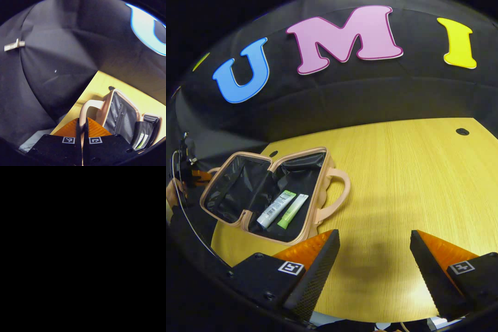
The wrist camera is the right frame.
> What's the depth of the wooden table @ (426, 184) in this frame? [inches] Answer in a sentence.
In camera coordinates, the wooden table @ (426, 184) has a depth of 12.1 inches.
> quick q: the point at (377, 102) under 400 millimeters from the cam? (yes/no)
No
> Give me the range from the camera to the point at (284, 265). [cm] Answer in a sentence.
The depth of the point at (284, 265) is 7.4 centimeters.
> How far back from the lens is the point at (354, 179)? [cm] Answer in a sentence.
The distance from the camera to the point at (354, 179) is 41.4 centimeters.
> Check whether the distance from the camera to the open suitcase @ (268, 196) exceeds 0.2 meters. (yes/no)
Yes
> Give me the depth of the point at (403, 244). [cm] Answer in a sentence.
The point at (403, 244) lies at roughly 22.4 centimeters from the camera.
